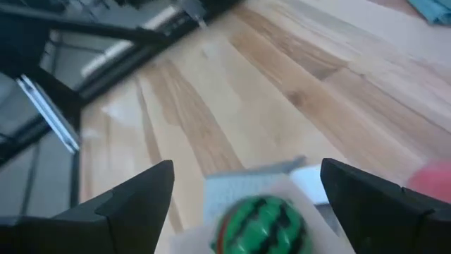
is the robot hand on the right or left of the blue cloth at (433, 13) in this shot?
left
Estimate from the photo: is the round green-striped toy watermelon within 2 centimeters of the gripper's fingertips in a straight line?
no
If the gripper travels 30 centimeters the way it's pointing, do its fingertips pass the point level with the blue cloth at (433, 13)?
yes
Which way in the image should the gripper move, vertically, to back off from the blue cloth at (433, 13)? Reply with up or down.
down
